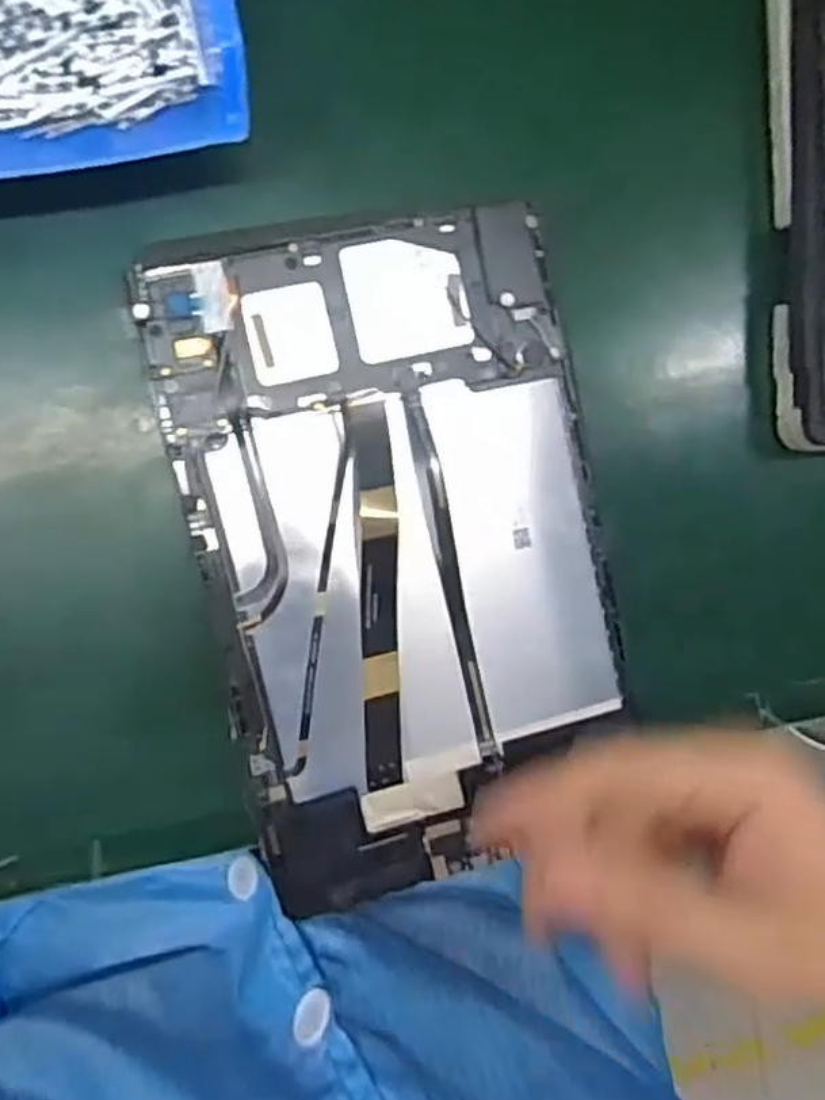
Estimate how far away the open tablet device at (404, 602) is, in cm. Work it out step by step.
Opposite edges: (283, 229), (440, 880)
Real size ≈ 24.6 cm
Size in the image = √((440 − 283)² + (880 − 229)²) = 670 px
Focal length ≈ 870 px
Distance = focal length × real size / size in the image = 870 × 24.6 / 670 = 31.9 cm
